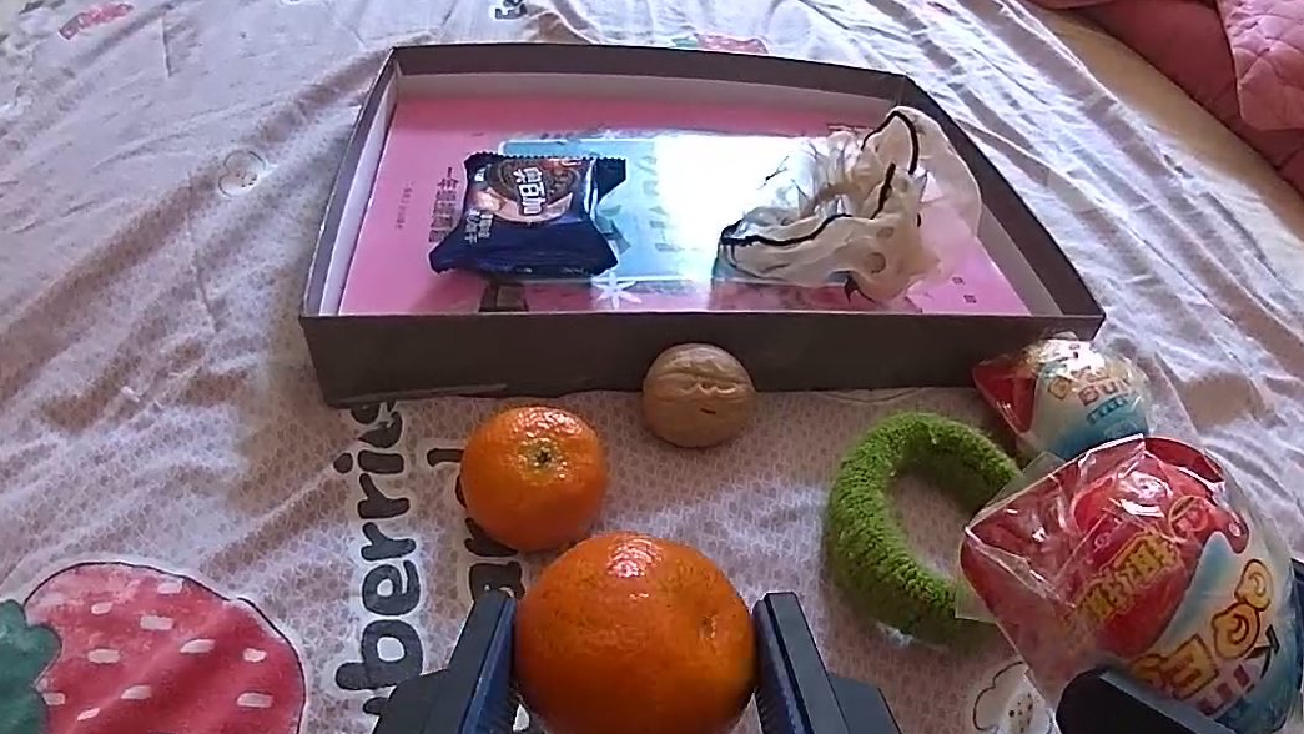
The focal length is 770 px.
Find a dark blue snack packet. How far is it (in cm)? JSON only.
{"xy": [533, 212], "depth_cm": 27.6}
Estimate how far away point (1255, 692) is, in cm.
9.1
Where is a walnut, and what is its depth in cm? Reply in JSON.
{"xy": [698, 393], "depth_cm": 22.9}
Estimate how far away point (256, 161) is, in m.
0.318
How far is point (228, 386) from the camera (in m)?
0.235
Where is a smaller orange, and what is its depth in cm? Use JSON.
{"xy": [533, 474], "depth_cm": 19.9}
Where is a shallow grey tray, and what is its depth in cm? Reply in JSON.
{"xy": [608, 347], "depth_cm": 24.3}
